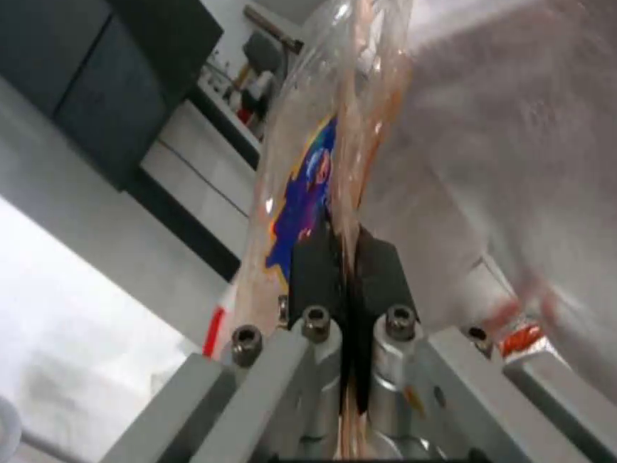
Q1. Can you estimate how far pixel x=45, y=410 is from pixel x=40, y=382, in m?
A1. About 0.08m.

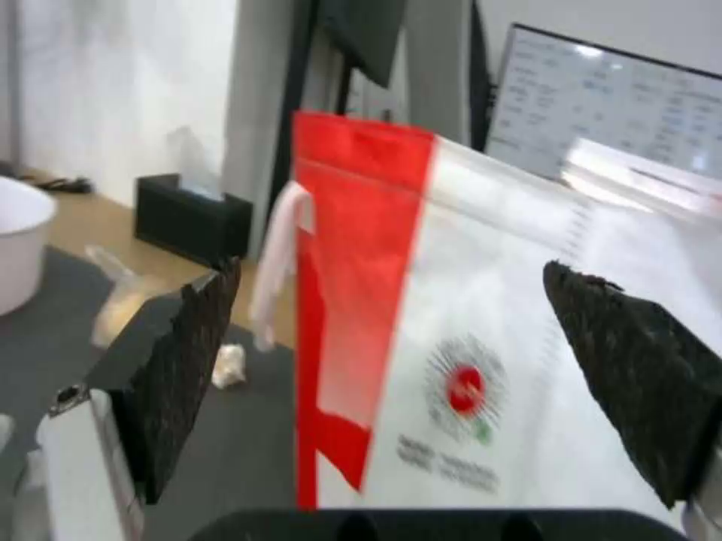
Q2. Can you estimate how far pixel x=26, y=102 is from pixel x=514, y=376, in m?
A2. About 1.16m.

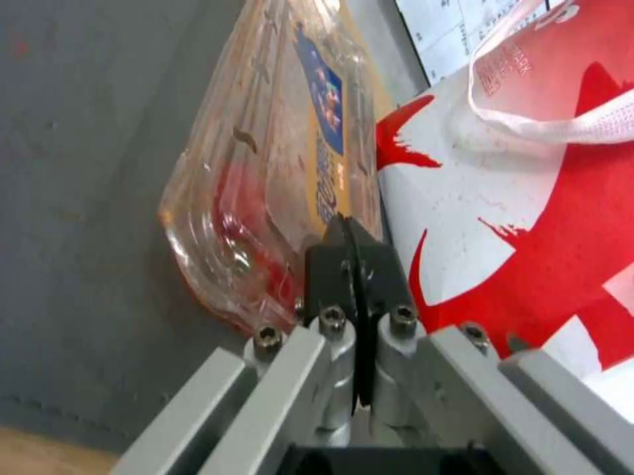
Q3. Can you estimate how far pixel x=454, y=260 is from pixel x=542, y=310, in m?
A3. About 0.06m.

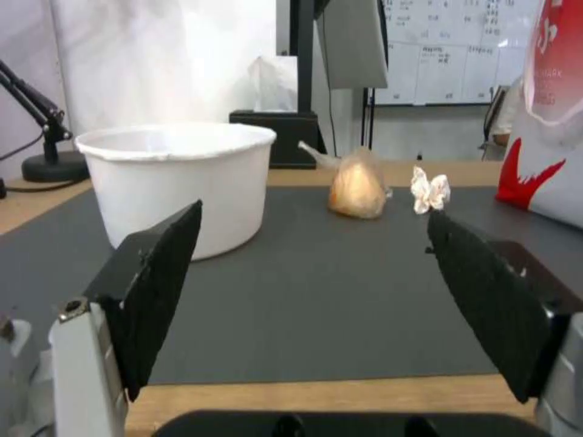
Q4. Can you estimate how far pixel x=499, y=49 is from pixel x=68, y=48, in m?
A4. About 3.45m.

